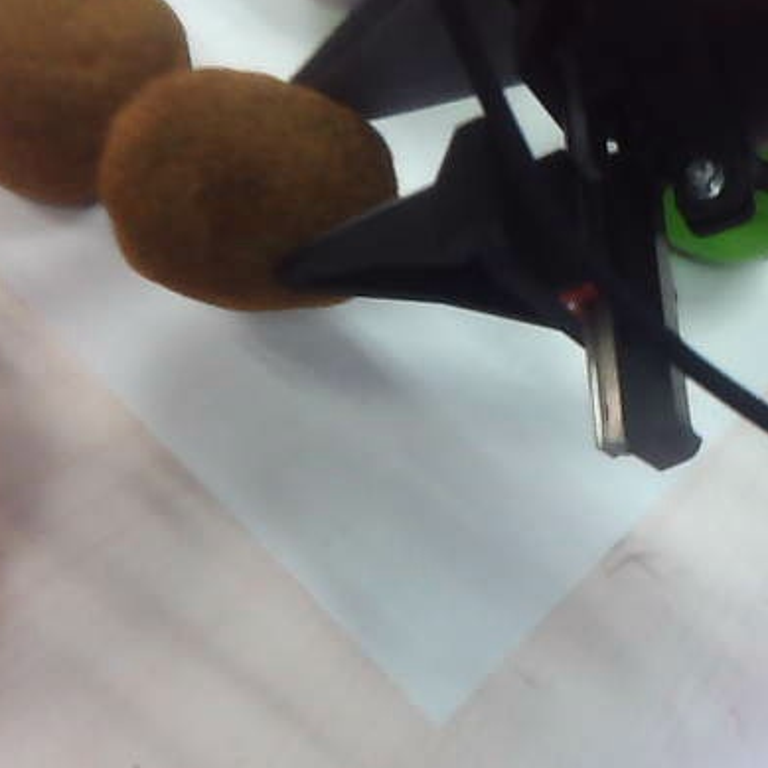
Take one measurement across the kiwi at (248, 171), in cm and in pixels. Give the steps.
True size ≈ 5.4 cm
Edges: (206, 300), (280, 79)
Apparent size = √((280 − 206)² + (300 − 79)²) = 233 px
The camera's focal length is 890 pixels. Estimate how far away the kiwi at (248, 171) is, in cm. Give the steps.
Depth = focal length × true size / apparent size = 890 × 5.4 / 233 = 20.6 cm
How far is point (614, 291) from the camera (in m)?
0.163
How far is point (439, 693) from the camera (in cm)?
22.9
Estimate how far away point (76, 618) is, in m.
0.215
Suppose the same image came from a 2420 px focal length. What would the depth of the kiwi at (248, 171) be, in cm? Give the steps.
Depth = focal length × true size / apparent size = 2420 × 5.4 / 233 = 56.1 cm
